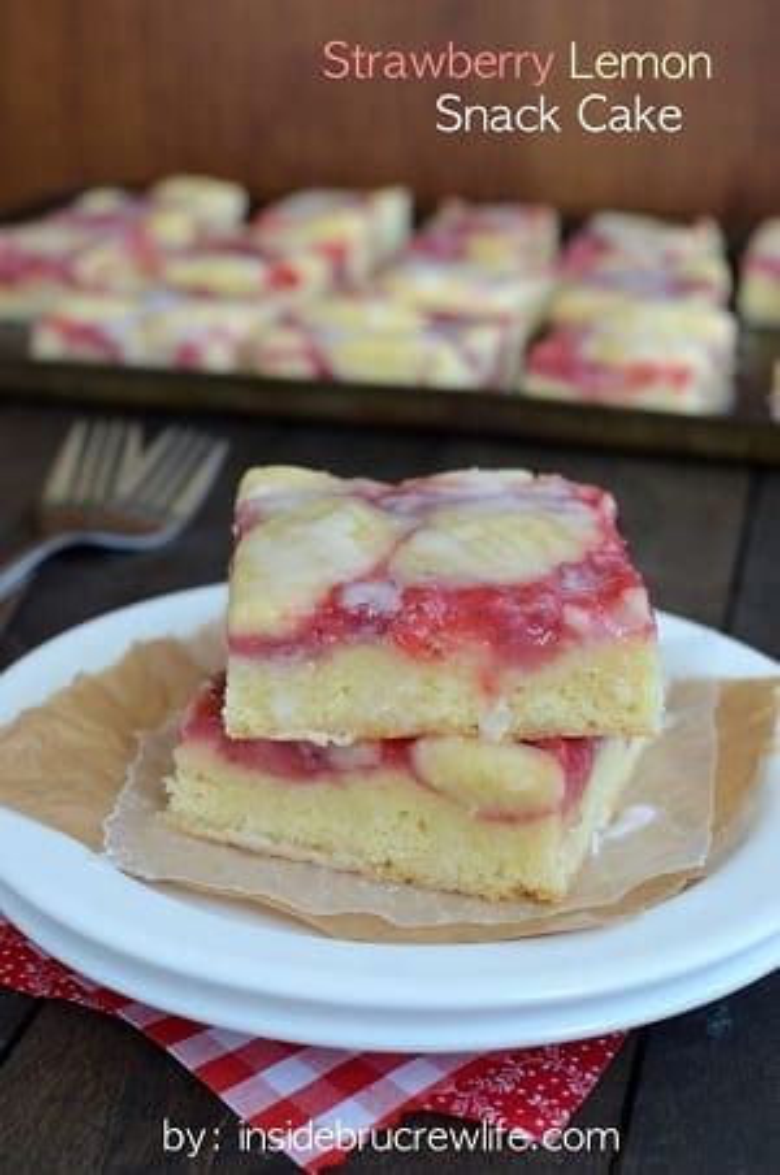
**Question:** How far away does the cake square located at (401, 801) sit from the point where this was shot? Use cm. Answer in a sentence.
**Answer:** The photo places the cake square located at (401, 801) at a depth of 42.0 centimetres.

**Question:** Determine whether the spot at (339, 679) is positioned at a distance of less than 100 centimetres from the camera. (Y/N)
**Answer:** Y

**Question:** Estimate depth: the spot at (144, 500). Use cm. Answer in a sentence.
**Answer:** The distance from the camera to the spot at (144, 500) is 59.8 centimetres.

